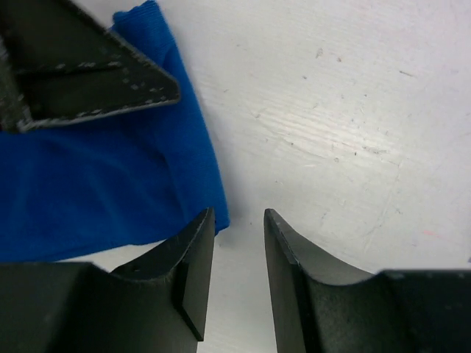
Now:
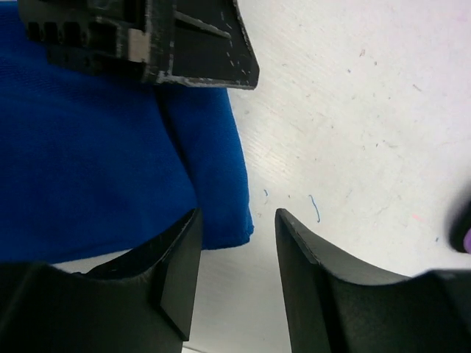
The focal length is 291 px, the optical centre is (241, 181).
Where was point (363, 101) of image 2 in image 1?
[329, 107]
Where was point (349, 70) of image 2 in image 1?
[304, 77]
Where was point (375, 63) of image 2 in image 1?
[339, 59]
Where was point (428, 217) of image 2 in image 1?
[451, 232]
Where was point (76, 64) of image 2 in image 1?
moved
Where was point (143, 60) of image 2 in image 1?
moved
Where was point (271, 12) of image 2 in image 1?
[205, 41]
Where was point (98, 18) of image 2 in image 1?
moved
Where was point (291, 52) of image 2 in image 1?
[231, 76]
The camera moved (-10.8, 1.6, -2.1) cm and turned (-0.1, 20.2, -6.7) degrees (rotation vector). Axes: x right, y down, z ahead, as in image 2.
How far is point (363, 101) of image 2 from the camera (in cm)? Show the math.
Match in image 1: (329, 107)
Lens distortion: small
With the camera's turn undone = (329, 107) rotated by (0.1, -20.2, 6.7) degrees = (232, 114)
Parallax in x = 232 - 363 = -131 px
Pixels from centre = 232 - 241 = -9 px
Depth = (focal length * move right - pixels from centre * move ahead) / parallax = (291 * (-10.8) - (-9) * (-2.1)) / (-131) = (-3142.8 - 18.9) / (-131) = -3161.7 / (-131) = 24.1 cm
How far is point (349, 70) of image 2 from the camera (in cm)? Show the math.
Match in image 1: (304, 77)
Lens distortion: small
With the camera's turn undone = (304, 77) rotated by (0.1, -20.2, 6.7) degrees = (212, 80)
Parallax in x = 212 - 349 = -137 px
Pixels from centre = 212 - 241 = -29 px
Depth = (focal length * move right - pixels from centre * move ahead) / parallax = (291 * (-10.8) - (-29) * (-2.1)) / (-137) = (-3142.8 - 60.9) / (-137) = -3203.7 / (-137) = 23.4 cm
